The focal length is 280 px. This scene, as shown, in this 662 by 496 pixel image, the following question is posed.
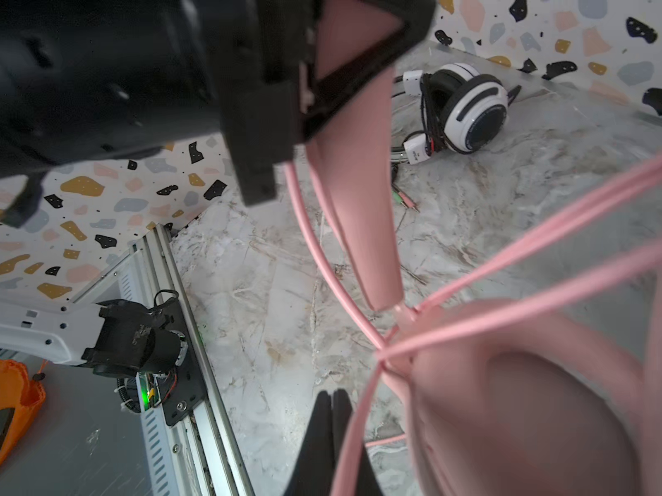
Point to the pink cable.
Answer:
(361, 412)

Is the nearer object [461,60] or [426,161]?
[426,161]

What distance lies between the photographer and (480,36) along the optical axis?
53.8 centimetres

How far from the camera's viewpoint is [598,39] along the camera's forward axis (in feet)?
1.320

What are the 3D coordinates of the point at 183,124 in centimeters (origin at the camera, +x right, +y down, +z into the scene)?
(-5.2, -4.1, 9.8)

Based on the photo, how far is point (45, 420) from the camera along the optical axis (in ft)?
1.666

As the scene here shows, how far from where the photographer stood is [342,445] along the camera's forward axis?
0.068 meters

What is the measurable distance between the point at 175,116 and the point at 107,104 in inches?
0.71

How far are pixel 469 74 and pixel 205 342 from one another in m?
0.569

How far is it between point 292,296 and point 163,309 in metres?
0.257

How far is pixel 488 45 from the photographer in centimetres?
53.9

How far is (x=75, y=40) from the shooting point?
0.240 feet

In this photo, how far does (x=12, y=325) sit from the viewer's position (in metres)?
0.283

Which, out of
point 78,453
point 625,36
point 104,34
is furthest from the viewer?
point 78,453

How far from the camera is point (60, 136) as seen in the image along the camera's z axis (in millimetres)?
86

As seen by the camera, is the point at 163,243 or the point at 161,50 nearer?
the point at 161,50

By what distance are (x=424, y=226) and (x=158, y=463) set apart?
0.508m

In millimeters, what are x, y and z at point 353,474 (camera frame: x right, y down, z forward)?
(5, 46, 61)
